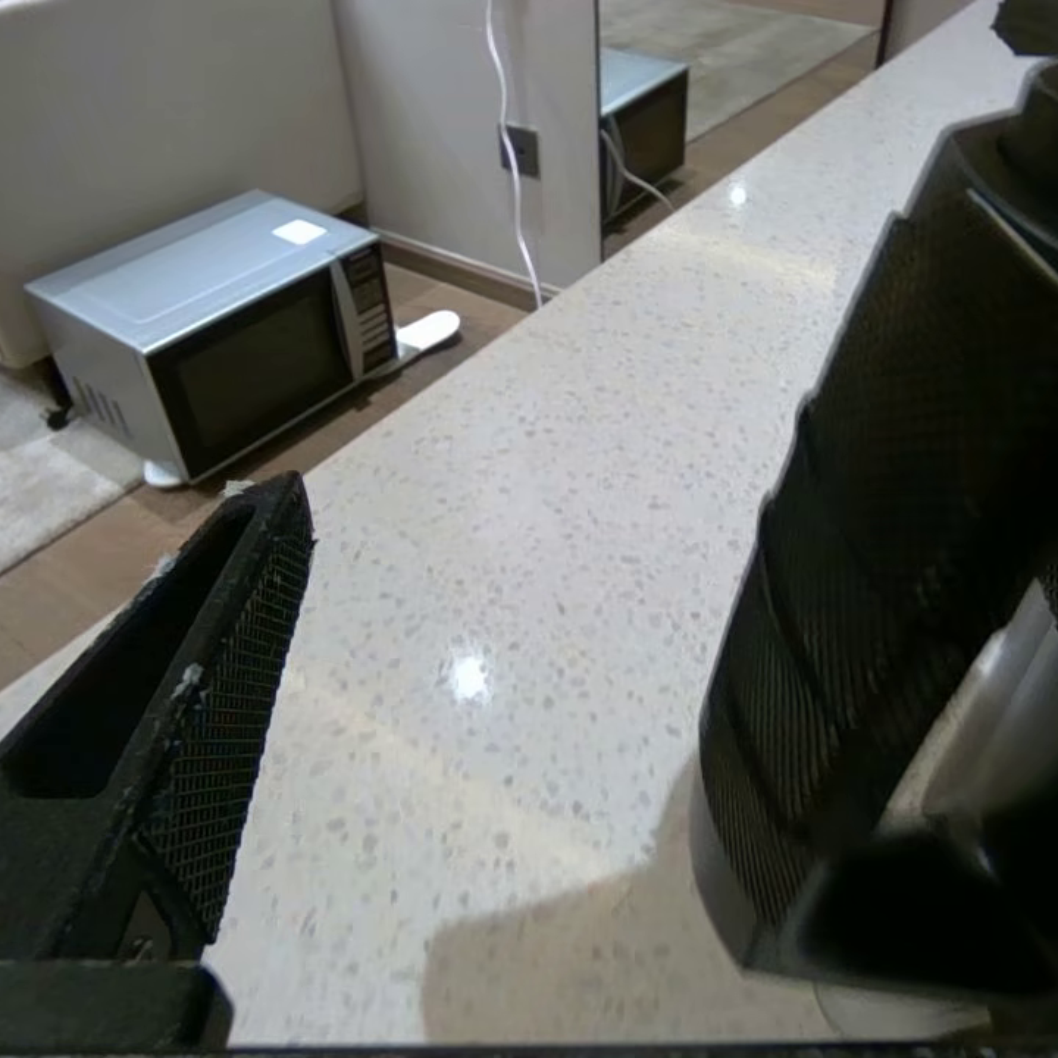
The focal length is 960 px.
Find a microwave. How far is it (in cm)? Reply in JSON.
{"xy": [218, 325], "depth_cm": 141.0}
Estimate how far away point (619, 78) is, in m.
2.14
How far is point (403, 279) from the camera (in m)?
1.97
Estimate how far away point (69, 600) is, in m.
1.36
